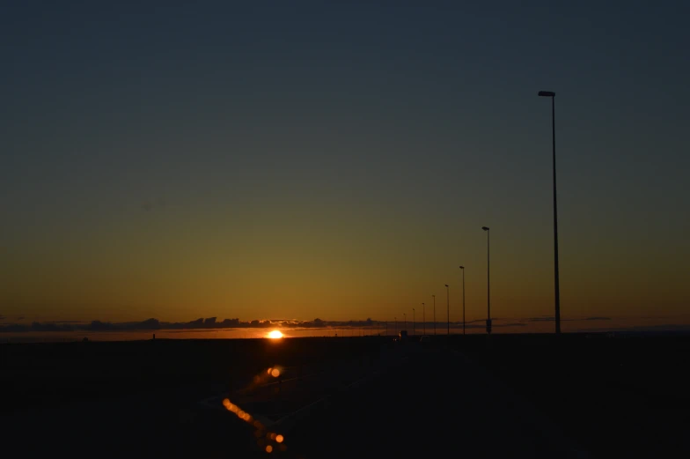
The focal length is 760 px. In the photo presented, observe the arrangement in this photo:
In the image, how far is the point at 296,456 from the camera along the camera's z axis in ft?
41.9

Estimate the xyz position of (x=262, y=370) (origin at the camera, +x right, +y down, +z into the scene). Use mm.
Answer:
(-4957, 8482, 45781)

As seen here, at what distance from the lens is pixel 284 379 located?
36.6 m

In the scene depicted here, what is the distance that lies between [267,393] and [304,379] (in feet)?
29.5

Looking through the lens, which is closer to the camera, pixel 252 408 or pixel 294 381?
pixel 252 408

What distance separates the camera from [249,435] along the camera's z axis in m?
15.6

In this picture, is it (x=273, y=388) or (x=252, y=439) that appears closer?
(x=252, y=439)

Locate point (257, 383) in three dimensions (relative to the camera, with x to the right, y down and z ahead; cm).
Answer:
(-383, 674, 3325)

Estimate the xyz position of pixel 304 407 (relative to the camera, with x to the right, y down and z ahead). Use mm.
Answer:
(-1146, 5088, 21750)

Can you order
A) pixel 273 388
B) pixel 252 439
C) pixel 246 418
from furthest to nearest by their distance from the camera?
pixel 273 388 → pixel 246 418 → pixel 252 439

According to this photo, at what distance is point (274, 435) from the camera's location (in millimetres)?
15578

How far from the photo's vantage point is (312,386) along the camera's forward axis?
102 feet

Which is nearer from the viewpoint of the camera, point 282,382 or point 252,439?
point 252,439

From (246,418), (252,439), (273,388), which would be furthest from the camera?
(273,388)

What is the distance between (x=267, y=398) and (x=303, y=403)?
96.1 inches

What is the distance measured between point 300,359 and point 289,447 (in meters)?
53.5

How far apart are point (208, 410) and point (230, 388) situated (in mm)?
9234

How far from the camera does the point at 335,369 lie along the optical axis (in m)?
46.0

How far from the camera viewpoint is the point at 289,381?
34344 millimetres

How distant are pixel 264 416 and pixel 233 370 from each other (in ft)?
90.5

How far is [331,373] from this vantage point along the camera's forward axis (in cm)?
4088

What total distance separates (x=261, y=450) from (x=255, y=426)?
3733mm

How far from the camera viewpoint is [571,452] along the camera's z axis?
13539 mm
